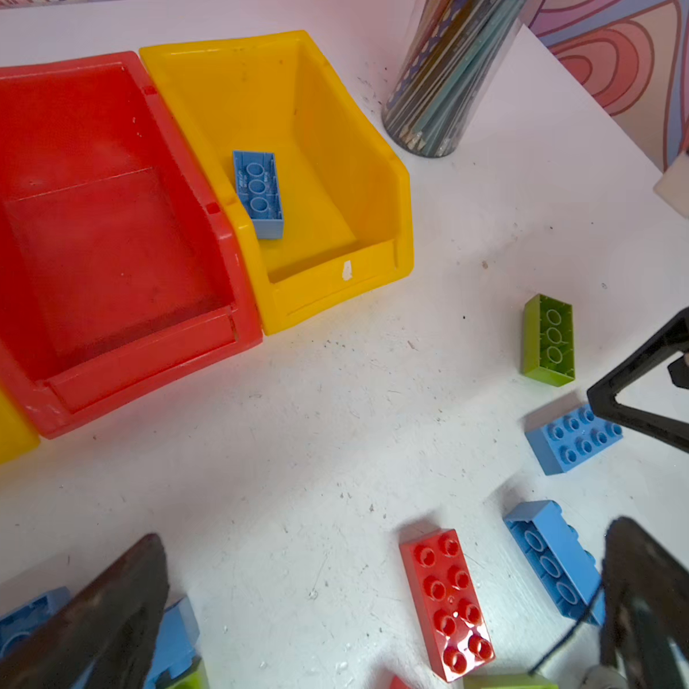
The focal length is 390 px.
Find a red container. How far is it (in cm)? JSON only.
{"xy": [88, 250], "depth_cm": 26.2}
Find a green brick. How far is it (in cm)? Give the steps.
Pixel: (547, 314)
Opposite edges: (547, 384), (551, 298)
Size in the image = sqrt((551 - 547)^2 + (384 - 298)^2) = 86 px
Physical size: about 6.8 cm
Depth = focal length * physical size / size in the image = 390 * 6.8 / 86 = 30.8 cm
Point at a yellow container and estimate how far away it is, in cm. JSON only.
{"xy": [252, 94], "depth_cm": 29.4}
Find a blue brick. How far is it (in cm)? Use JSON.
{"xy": [574, 436], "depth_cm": 27.9}
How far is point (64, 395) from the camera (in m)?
0.192
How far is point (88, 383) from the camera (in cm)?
19.6
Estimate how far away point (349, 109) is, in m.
0.267
